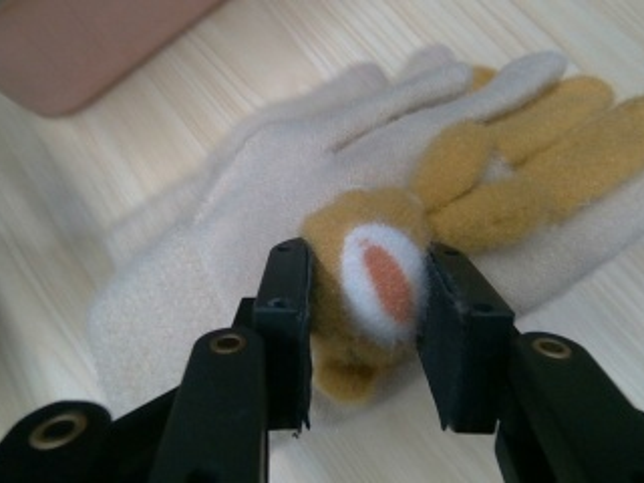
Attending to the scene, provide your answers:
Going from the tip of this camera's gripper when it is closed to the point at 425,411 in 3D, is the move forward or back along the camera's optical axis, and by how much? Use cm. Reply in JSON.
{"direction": "forward", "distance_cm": 7.4}

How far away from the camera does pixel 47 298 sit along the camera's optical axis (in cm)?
21.1

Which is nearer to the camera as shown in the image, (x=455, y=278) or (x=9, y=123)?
(x=455, y=278)

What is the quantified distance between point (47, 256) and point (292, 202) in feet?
0.549

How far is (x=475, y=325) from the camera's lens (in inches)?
2.75

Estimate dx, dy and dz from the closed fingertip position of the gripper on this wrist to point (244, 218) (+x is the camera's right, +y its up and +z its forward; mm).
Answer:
(-29, 13, 3)

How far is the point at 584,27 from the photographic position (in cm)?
23.1

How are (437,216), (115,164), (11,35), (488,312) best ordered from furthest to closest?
(115,164) > (11,35) > (437,216) > (488,312)

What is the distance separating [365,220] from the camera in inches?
3.60

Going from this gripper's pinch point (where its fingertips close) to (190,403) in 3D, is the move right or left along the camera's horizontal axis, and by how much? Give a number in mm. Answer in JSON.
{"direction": "left", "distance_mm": 25}

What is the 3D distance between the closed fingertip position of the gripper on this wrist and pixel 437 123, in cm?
4.3

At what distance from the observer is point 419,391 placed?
189mm

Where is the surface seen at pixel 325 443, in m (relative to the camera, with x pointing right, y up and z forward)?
(0.001, -0.086, 0.186)

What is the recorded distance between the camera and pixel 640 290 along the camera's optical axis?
0.637 ft

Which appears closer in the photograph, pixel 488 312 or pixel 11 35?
pixel 488 312

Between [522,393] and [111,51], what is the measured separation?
0.770 feet

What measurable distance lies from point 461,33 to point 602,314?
159mm

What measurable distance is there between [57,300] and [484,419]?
20.8cm

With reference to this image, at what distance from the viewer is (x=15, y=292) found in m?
0.213

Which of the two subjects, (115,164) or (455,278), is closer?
(455,278)

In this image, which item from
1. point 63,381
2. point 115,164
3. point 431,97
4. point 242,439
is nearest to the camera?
point 242,439

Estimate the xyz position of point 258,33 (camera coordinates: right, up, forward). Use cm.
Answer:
(-3.6, 11.7, 24.4)

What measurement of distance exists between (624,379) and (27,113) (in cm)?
32.5

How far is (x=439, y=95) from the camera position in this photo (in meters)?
0.134

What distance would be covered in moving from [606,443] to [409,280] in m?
0.044

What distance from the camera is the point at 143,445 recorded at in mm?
60

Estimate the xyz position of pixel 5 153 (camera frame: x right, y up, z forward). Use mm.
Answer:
(-172, 48, 235)
